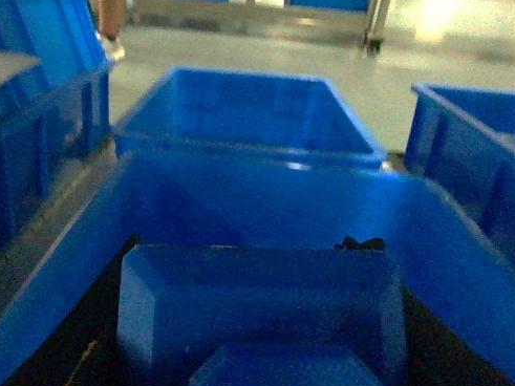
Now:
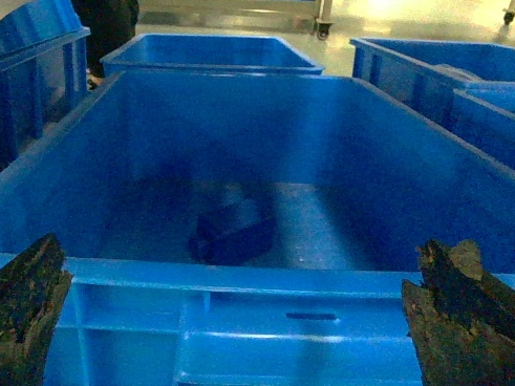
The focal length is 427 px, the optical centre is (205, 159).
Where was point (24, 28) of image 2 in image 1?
[30, 78]
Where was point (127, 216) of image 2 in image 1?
hidden
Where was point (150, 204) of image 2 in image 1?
hidden
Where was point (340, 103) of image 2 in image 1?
[405, 209]
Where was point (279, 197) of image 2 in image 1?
hidden
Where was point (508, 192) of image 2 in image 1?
out of view
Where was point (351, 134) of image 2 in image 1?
[418, 255]
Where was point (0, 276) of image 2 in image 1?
on the gripper
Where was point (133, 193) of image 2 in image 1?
hidden
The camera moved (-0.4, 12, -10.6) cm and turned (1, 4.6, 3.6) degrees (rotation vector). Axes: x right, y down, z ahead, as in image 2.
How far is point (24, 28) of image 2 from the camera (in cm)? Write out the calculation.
Match in image 1: (30, 78)
Lens distortion: small
Without the rotation = (30, 78) rotated by (-1, -4.6, -3.6) degrees = (-16, 95)
Parallax in y = 95 - 28 = 67 px
Pixels from centre = 95 - 159 = -64 px
Depth = (focal length * move down - pixels from centre * move ahead) / parallax = (427 * 12 - (-64) * (-10.6)) / 67 = (5124 - 678.4) / 67 = 4445.6 / 67 = 66.4 cm
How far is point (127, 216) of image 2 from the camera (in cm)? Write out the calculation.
Match in image 1: hidden, so can't triangulate
Estimated depth ~ 51.2 cm
